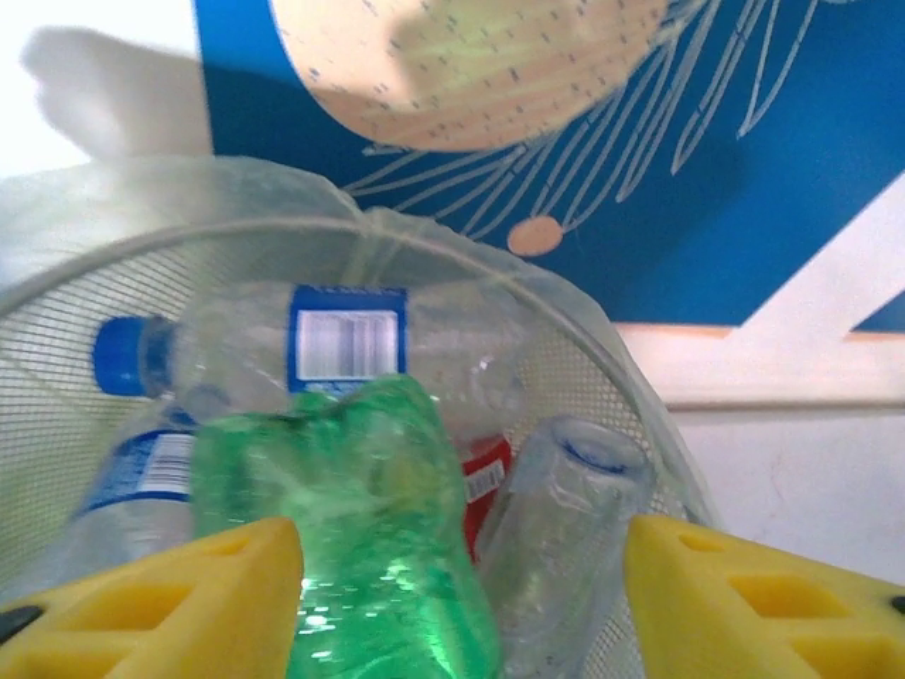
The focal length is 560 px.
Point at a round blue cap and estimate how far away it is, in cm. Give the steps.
Position in the image: (118, 352)
Edges: (120, 317), (128, 395)
Size in pixels = √((128 - 120)² + (395 - 317)²) = 78 px
Real size ≈ 2.9 cm
Depth = focal length × real size / size in pixels = 560 × 2.9 / 78 = 20.8 cm
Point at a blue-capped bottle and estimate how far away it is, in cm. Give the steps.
Position in the image: (265, 340)
Edges: (132, 316), (515, 368)
Size in pixels = √((515 - 132)² + (368 - 316)²) = 387 px
Real size ≈ 14.8 cm
Depth = focal length × real size / size in pixels = 560 × 14.8 / 387 = 21.4 cm
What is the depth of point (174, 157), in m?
0.210
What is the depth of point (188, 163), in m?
0.211
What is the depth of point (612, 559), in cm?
20.0
